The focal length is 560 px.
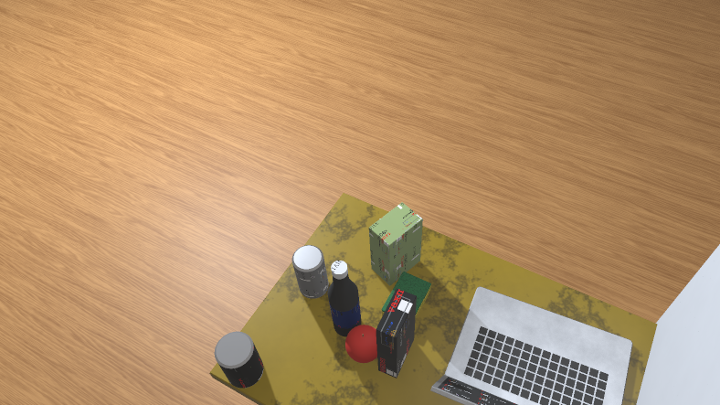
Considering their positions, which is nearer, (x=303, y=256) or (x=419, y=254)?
(x=303, y=256)

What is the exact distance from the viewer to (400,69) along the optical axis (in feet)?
8.868

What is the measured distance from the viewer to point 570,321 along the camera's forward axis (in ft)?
3.863

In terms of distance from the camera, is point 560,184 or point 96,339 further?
point 560,184

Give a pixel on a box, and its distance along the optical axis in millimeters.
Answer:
(396, 243), 1154 millimeters

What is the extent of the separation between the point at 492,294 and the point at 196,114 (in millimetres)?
1797

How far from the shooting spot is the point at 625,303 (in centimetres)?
189.2

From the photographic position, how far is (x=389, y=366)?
1101 mm

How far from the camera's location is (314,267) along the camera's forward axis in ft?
3.820

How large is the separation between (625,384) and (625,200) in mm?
1237

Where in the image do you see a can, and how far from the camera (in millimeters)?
[238,359], 1062 millimeters

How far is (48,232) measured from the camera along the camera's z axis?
2202 mm

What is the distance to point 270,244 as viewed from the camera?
2.115m

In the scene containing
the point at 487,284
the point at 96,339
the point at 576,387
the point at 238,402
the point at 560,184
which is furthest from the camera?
the point at 560,184

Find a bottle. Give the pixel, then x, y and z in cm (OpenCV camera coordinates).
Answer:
(344,300), at (-3.0, 18.7, 108.0)

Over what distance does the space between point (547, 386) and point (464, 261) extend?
32.7cm

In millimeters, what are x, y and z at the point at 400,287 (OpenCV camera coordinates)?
(89, 185, 1228)

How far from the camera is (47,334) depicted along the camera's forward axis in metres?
1.937

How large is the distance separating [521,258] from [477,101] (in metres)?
0.844

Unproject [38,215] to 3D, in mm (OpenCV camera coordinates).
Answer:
(-1258, 50, 2257)
